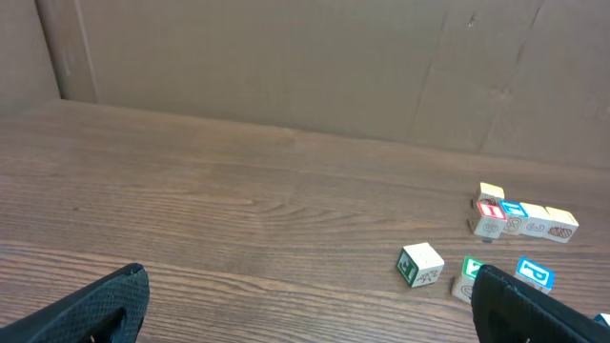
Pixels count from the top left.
- How much approach distance remains between the fingertips and the pale block at column 420, row 263?
- about 157 millimeters
